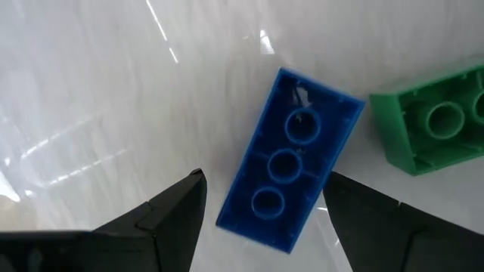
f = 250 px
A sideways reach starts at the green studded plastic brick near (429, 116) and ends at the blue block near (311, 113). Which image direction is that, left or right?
Left.
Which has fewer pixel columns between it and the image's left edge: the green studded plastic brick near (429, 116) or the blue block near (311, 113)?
The blue block.
